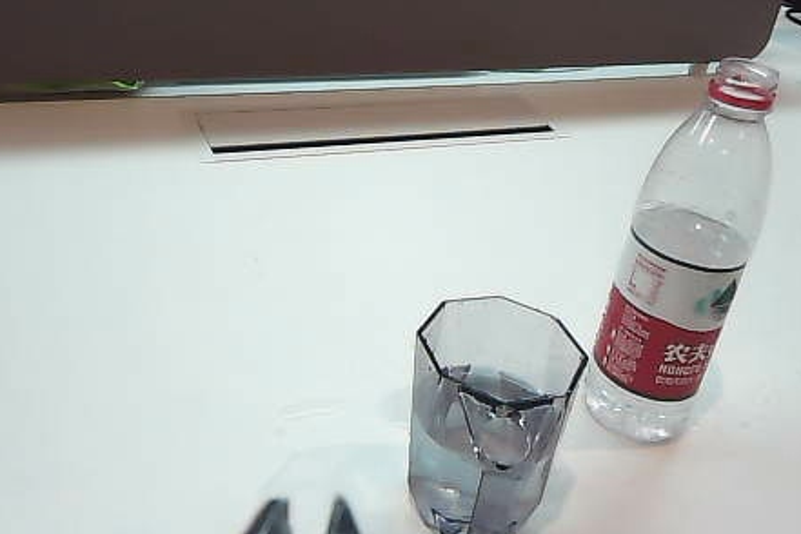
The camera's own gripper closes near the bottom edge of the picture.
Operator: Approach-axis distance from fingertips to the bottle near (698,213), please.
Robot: about 297 mm
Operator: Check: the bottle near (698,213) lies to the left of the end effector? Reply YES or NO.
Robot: NO
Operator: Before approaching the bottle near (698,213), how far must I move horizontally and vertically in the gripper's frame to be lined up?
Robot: right 161 mm and down 127 mm
